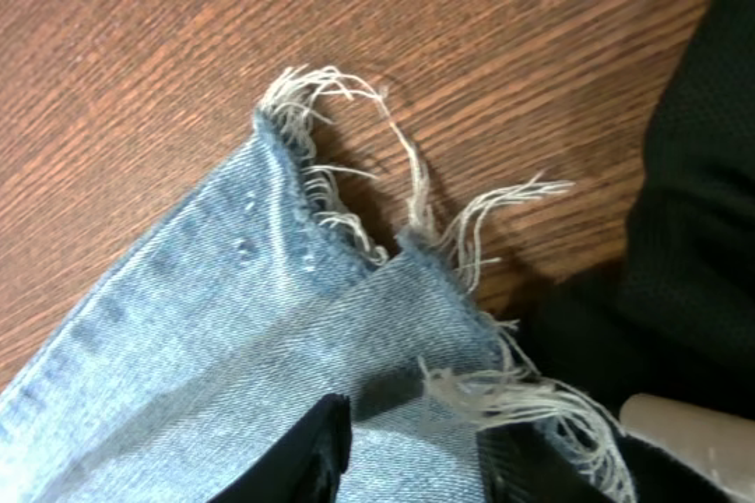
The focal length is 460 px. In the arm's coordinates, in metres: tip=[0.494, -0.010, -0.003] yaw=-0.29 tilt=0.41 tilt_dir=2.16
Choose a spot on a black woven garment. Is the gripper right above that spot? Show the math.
Black woven garment: at (666, 326)
Going straight down, the gripper lands at: (417, 410)
Gap right in the image: about 0.043 m
Gap up in the image: about 0.028 m
Image right, in the arm's axes = (cos(yaw), sin(yaw)) = (cos(-0.29), sin(-0.29)) = (0.958, -0.286)
Image up, in the arm's axes = (-sin(yaw), cos(yaw)) = (0.286, 0.958)
Move = gap right * image right + gap up * image up = 0.043 * (0.958, -0.286) + 0.028 * (0.286, 0.958) = (0.049, 0.015) m
Target = tip + move = (0.494, -0.010) + (0.049, 0.015) = (0.543, 0.005) m
Length of the move = sqrt(0.049^2 + 0.015^2) = 0.051 m
Lined up (within 0.02 m)? 0.051 >= 0.02, so no
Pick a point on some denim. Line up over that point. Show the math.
Denim: at (243, 319)
Going straight down, the gripper lands at: (417, 410)
Gap right in the image: about -0.047 m
Gap up in the image: about 0.014 m
Image right, in the arm's axes = (cos(yaw), sin(yaw)) = (cos(-0.29), sin(-0.29)) = (0.958, -0.286)
Image up, in the arm's axes = (-sin(yaw), cos(yaw)) = (0.286, 0.958)
Move = gap right * image right + gap up * image up = -0.047 * (0.958, -0.286) + 0.014 * (0.286, 0.958) = (-0.041, 0.027) m
Target = tip + move = (0.494, -0.010) + (-0.041, 0.027) = (0.453, 0.017) m
Length of the move = sqrt((-0.041)^2 + 0.027^2) = 0.049 m
Lined up before the move (within 0.02 m)? 0.049 >= 0.02, so no
